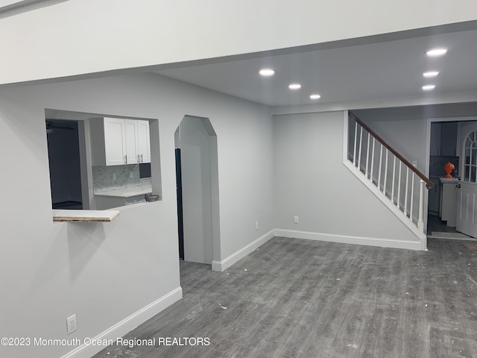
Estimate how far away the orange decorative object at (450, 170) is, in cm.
713.7
